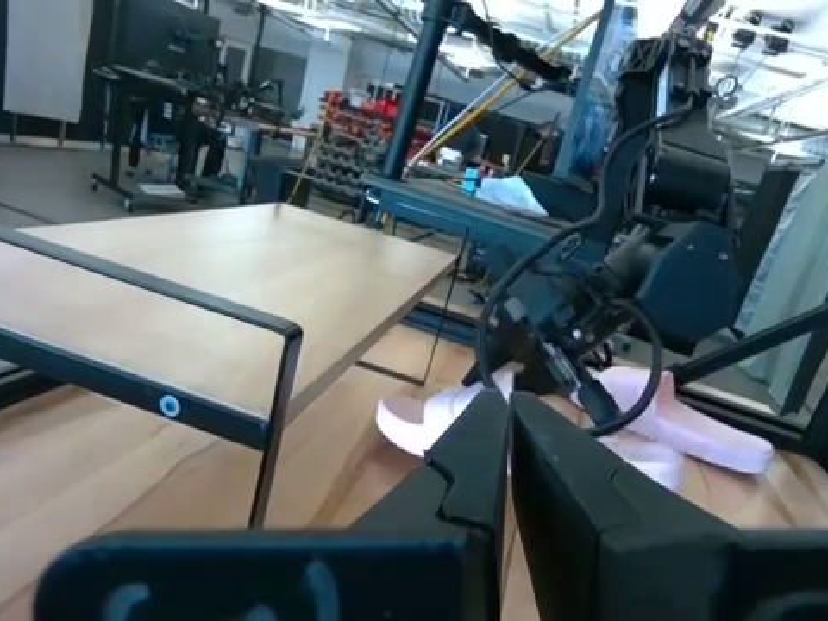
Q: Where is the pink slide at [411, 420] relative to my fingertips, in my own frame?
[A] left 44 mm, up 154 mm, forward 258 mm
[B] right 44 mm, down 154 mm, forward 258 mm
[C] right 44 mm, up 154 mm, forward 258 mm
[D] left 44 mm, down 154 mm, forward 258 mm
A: D
